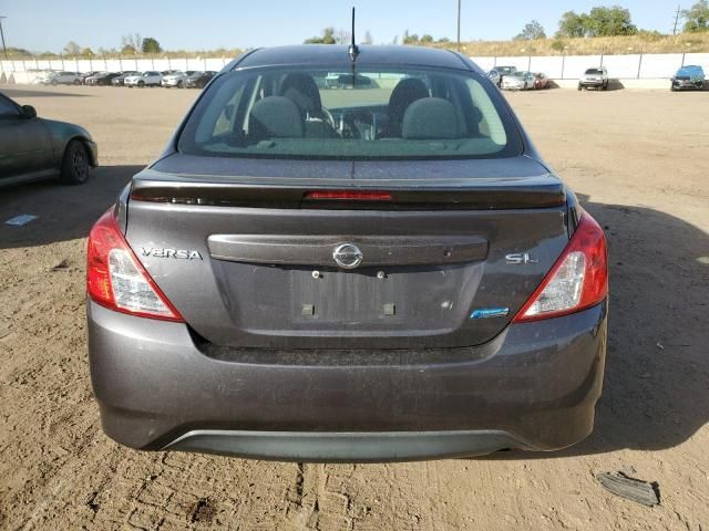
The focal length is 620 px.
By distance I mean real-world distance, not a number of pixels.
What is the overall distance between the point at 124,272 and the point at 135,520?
3.18ft

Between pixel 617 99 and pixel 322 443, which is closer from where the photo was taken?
pixel 322 443

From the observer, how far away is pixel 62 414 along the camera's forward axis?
3.03 meters

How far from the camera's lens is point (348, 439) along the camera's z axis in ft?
6.75

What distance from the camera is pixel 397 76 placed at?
127 inches

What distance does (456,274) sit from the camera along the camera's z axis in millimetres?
1997

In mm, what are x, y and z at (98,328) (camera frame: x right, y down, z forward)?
(-883, 216, 2119)

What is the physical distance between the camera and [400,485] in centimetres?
254

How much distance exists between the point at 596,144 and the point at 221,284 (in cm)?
1317

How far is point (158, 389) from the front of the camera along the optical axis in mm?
2037

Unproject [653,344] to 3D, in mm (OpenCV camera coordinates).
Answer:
(1834, 487, 3779)

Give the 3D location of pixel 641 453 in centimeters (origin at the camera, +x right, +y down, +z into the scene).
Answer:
(128, 84, 274)

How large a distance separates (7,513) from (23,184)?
21.9 feet

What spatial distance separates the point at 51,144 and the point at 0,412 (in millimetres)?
6061

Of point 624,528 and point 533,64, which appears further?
point 533,64

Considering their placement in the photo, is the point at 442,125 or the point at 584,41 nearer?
the point at 442,125

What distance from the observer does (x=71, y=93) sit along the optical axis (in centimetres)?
4103

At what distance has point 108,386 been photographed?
6.96ft

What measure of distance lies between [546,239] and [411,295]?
0.48m

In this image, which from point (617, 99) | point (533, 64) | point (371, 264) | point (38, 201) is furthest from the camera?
point (533, 64)

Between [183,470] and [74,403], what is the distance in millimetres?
878

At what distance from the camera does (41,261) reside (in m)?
5.40

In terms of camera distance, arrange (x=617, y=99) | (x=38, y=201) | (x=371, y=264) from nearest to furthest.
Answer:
(x=371, y=264) < (x=38, y=201) < (x=617, y=99)
